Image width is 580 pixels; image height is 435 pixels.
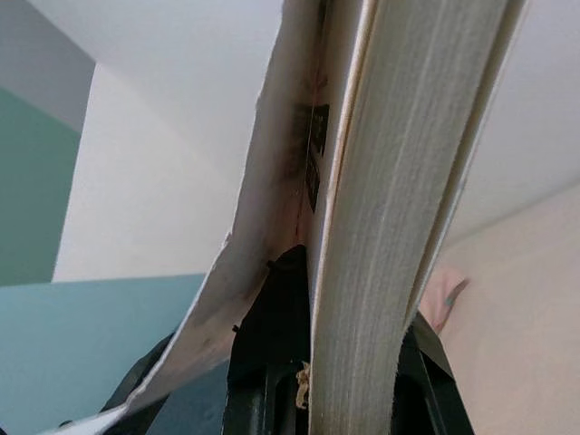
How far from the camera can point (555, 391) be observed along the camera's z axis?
0.543 metres

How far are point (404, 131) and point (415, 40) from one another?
0.013 meters

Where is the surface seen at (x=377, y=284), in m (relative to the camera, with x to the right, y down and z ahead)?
(0.014, 0.012, 0.061)

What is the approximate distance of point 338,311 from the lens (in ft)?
0.201

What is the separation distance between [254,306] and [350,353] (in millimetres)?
22

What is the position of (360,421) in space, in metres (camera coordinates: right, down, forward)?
(0.012, 0.036, 0.064)

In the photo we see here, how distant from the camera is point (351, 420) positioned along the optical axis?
2.50 inches

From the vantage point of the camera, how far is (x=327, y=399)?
62 millimetres

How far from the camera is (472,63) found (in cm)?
5.2

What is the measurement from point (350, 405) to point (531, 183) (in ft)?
3.201

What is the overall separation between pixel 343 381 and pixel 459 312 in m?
0.868

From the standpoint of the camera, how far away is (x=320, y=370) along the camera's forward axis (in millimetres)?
62

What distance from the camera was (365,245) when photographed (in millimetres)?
61

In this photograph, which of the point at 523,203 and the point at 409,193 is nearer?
the point at 409,193

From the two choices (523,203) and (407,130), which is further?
(523,203)

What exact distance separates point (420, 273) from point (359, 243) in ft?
0.039

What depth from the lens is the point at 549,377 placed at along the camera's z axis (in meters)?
0.566

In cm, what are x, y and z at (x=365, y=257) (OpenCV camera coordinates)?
(1.3, 0.7, 6.1)

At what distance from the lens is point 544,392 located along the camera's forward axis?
0.556m

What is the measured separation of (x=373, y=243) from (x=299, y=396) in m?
0.029
